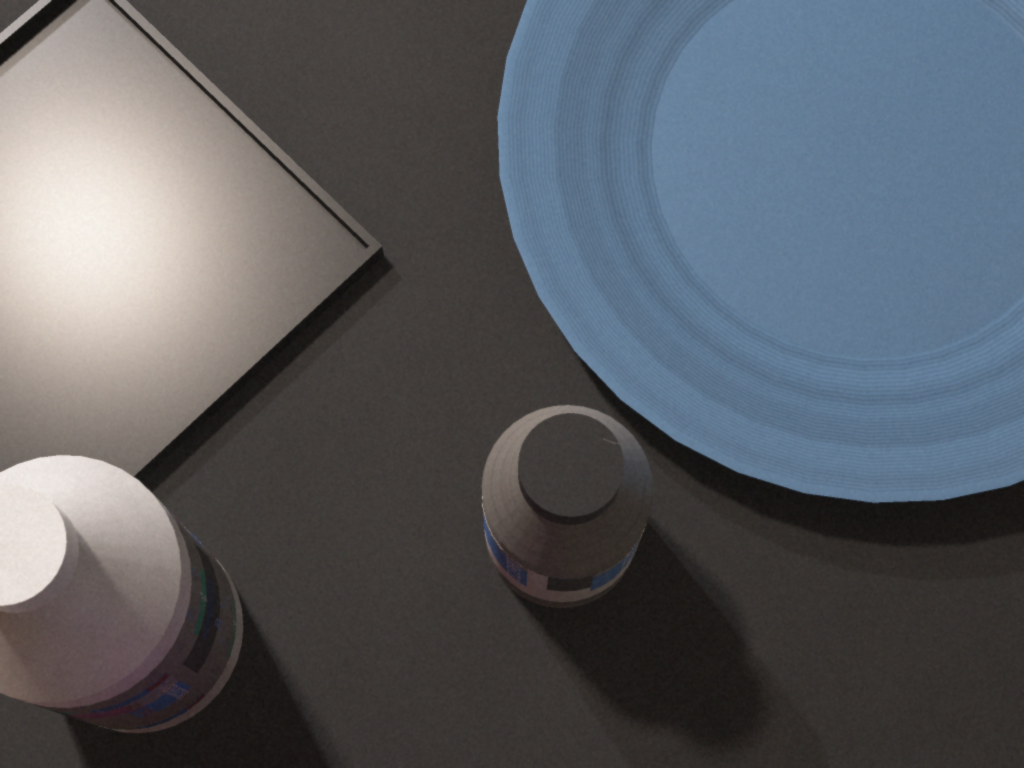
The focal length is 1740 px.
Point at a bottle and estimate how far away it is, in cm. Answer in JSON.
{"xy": [565, 504], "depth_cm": 48.8}
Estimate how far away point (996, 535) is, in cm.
59.3
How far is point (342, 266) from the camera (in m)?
0.616
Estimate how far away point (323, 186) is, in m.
0.627
